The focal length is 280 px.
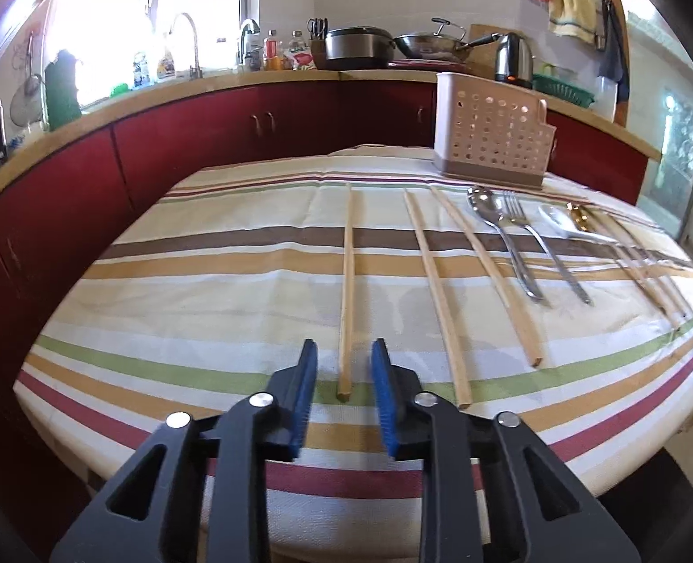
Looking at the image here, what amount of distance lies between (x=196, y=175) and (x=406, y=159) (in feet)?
1.118

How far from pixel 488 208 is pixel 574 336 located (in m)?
0.151

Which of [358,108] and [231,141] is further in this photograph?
[358,108]

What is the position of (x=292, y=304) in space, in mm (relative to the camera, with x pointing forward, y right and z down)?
(158, -31, 13)

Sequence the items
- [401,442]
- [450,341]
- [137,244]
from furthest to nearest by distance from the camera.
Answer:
[137,244] > [450,341] > [401,442]

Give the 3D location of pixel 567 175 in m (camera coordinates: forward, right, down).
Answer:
(0.571, 0.657, -0.314)

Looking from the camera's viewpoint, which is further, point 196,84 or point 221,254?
point 196,84

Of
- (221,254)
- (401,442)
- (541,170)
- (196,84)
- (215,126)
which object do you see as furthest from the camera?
(215,126)

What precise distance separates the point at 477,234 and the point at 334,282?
13.4 cm

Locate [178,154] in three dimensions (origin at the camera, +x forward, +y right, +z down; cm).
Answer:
(48.0, -37.2, -28.2)

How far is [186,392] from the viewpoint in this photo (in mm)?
111

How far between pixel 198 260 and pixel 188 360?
0.318 feet

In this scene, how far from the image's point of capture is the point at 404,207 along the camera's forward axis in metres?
0.255

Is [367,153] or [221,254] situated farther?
[367,153]

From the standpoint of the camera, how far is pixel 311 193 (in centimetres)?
28.3

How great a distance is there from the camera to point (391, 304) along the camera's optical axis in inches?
6.18

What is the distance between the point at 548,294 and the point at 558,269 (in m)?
0.045

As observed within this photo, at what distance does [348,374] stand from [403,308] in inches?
2.08

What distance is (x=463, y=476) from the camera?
0.045 meters

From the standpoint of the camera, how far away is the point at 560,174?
0.583 m

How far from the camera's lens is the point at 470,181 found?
1.062ft

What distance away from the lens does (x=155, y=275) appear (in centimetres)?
18.3

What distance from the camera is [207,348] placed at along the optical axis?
0.132 meters
